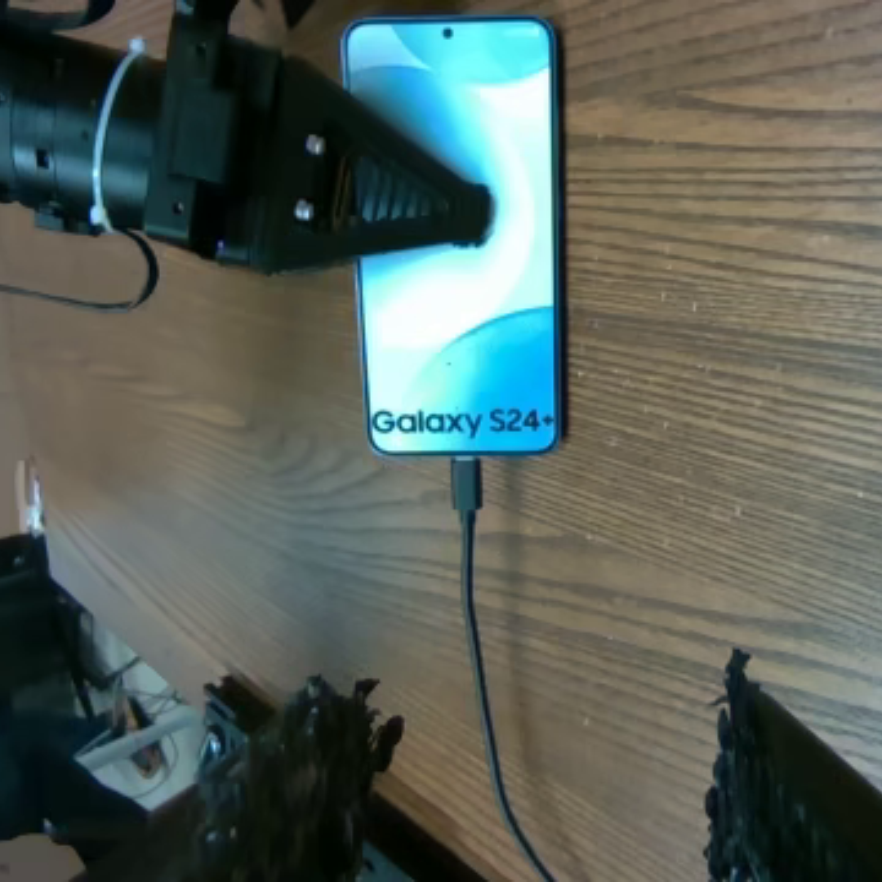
**fingertips to the phone at pixel (x=452, y=74), forward component along the approach axis only in cm?**
23.8

**Operator question: how far should I jog the arm left/right and up/down to center on the phone at pixel (x=452, y=74) in cm? Positive means left and up.**
[3.7, 7.1]

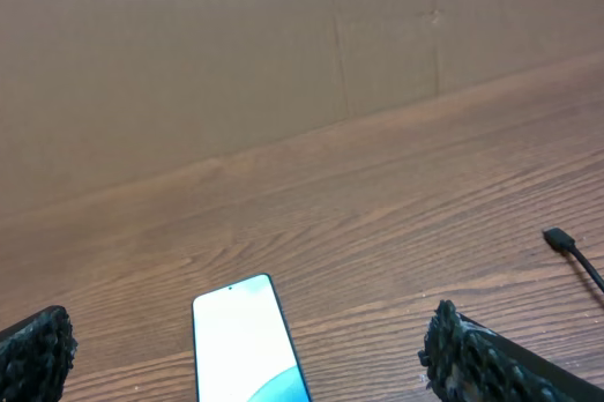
**fingertips to the phone at pixel (x=248, y=367), forward component along the approach axis only in cm?**
11.4

**Operator question: how far should I jog the arm left/right and up/down to center on the phone at pixel (x=248, y=367) in cm? Positive means left and up.**
[0.5, -15.6]

